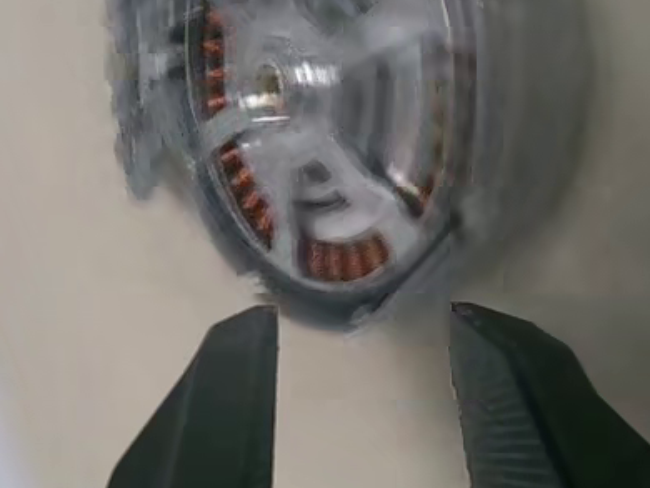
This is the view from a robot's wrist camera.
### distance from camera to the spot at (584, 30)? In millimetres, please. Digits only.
85

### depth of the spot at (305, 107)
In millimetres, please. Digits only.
116

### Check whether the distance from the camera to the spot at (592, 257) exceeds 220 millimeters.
No.

